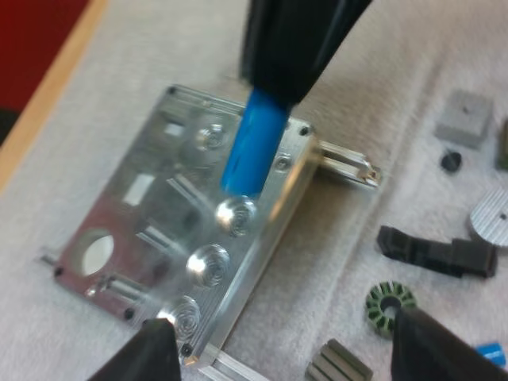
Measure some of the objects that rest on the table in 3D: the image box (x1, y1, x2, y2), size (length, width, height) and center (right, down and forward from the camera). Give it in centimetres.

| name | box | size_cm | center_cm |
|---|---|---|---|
| black plastic part | [377, 226, 498, 278] | [9.0, 2.5, 3.4] | [14.9, 5.3, 39.7] |
| gray square block | [434, 90, 493, 148] | [4.3, 4.1, 2.6] | [19.3, -6.2, 44.1] |

